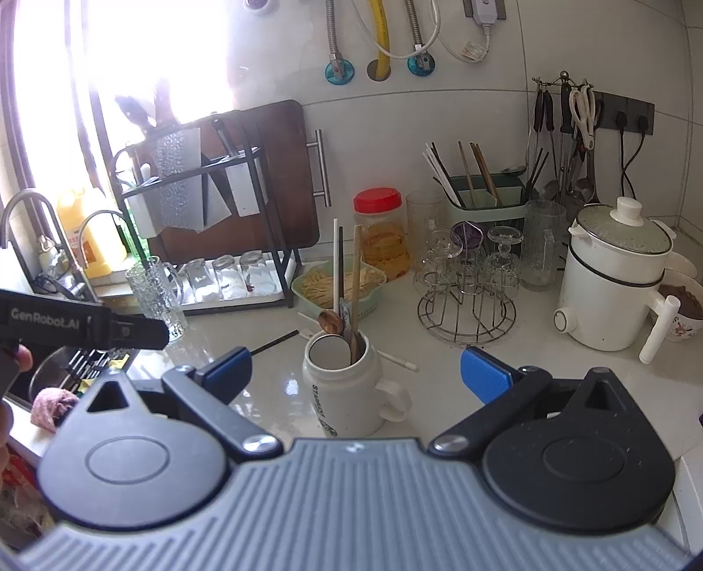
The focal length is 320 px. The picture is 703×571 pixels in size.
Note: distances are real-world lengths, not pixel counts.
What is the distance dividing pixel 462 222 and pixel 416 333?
0.20 m

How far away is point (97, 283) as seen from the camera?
801 millimetres

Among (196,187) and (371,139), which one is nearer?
(196,187)

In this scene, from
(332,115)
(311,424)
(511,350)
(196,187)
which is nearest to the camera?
(311,424)

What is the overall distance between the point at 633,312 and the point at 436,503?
1.576 feet

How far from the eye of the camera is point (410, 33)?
1.580 ft

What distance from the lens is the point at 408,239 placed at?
0.65 metres

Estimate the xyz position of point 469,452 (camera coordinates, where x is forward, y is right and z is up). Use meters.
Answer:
(0.054, 0.022, -0.035)

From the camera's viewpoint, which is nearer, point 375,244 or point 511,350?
point 511,350

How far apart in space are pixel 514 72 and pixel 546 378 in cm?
66.8

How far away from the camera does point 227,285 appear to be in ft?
2.16

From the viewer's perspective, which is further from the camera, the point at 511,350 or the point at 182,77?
the point at 182,77

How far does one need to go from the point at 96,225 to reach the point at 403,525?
3.418ft

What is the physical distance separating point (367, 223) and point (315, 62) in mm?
334

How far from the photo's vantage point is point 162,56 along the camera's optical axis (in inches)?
19.69

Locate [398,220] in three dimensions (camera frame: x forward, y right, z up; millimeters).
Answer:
(608, 80, 95)

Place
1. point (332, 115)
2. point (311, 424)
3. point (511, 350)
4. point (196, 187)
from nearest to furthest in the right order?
point (311, 424), point (511, 350), point (196, 187), point (332, 115)

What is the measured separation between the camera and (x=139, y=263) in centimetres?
55.4

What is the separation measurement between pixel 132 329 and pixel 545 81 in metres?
0.77

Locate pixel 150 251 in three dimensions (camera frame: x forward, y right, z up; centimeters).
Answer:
(62.2, -45.9, 4.4)

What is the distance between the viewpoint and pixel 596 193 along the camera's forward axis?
0.62 meters

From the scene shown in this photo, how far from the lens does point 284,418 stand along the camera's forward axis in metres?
0.40

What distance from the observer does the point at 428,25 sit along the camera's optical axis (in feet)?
1.57
